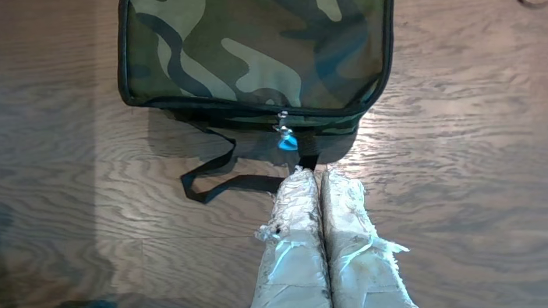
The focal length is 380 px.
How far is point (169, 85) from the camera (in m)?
0.428
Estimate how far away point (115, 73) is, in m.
0.615
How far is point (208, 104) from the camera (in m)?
0.431
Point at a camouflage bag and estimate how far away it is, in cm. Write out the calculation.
Pixel: (267, 63)
Endpoints: (119, 81), (386, 81)
Span in pixels = 386 - 119 = 267 px
Actual span: about 30.6 cm
Depth = focal length * actual span / span in pixels = 380 * 30.6 / 267 = 43.6 cm
